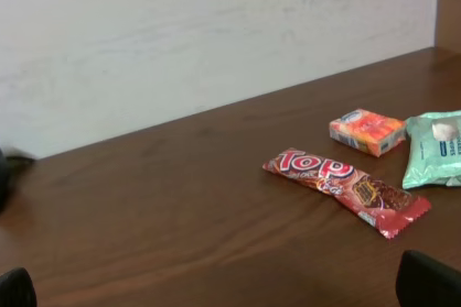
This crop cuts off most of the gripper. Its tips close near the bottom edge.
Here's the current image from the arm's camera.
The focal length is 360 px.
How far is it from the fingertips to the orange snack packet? 14.7 inches
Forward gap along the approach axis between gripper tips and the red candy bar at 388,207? 7.8 inches
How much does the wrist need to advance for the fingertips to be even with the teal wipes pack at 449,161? 8.9 inches
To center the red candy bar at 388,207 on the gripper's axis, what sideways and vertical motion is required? 6.3 inches to the right / 3.8 inches down
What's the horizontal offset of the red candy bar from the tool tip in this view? 6.3 inches to the right
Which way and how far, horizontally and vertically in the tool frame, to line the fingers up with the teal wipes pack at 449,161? 8.7 inches to the right / 2.5 inches down
